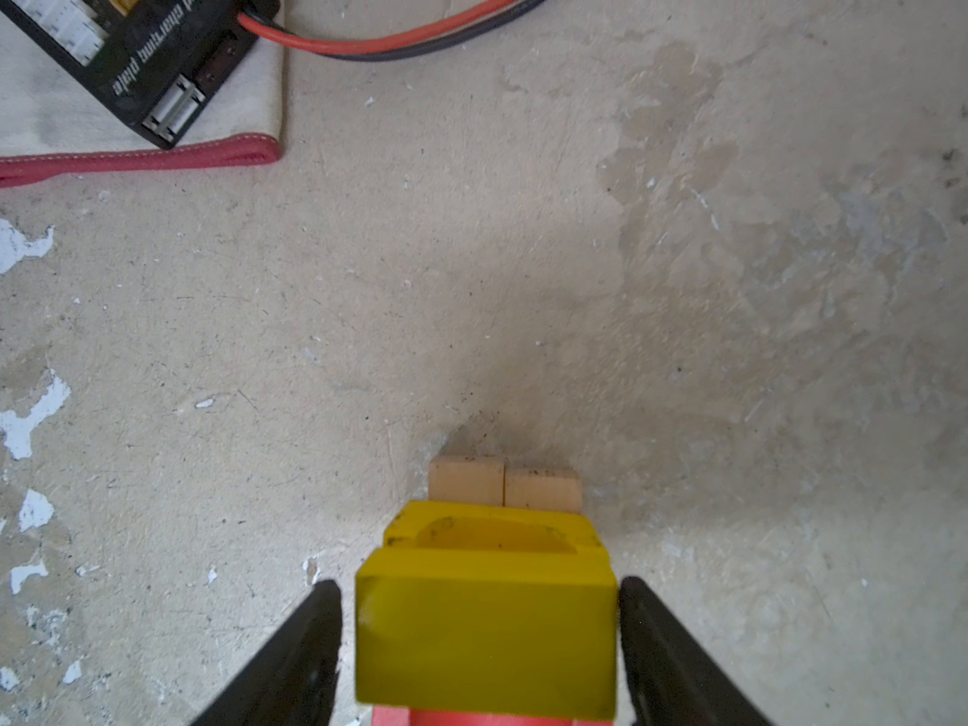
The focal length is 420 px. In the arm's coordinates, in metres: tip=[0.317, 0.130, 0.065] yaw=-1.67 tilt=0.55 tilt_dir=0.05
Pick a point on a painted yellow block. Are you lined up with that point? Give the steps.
Painted yellow block: at (485, 641)
Going straight down, the gripper lands at: (472, 606)
Error right in the image: about 0.003 m
Error up in the image: about -0.005 m
Image right, in the arm's axes = (cos(yaw), sin(yaw)) = (cos(-1.67), sin(-1.67)) = (-0.099, -0.995)
Image up, in the arm's axes = (-sin(yaw), cos(yaw)) = (0.995, -0.099)
Move = error right * image right + error up * image up = 0.003 * (-0.099, -0.995) + (-0.005) * (0.995, -0.099) = (-0.005, -0.002) m
Target = tip + move = (0.317, 0.130) + (-0.005, -0.002) = (0.312, 0.128) m
Length of the move = sqrt((-0.005)^2 + (-0.002)^2) = 0.005 m
Lined up (within 0.02 m)? 0.005 < 0.02, so yes
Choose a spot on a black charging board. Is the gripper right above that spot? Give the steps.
Black charging board: at (162, 77)
Going straight down, the gripper lands at: (472, 606)
Error right in the image: about -0.105 m
Error up in the image: about 0.143 m
Image right, in the arm's axes = (cos(yaw), sin(yaw)) = (cos(-1.67), sin(-1.67)) = (-0.099, -0.995)
Image up, in the arm's axes = (-sin(yaw), cos(yaw)) = (0.995, -0.099)
Move = error right * image right + error up * image up = -0.105 * (-0.099, -0.995) + 0.143 * (0.995, -0.099) = (0.153, 0.090) m
Target = tip + move = (0.317, 0.130) + (0.153, 0.090) = (0.470, 0.220) m
Length of the move = sqrt(0.153^2 + 0.090^2) = 0.178 m
Lined up (within 0.02 m)? 0.178 >= 0.02, so no
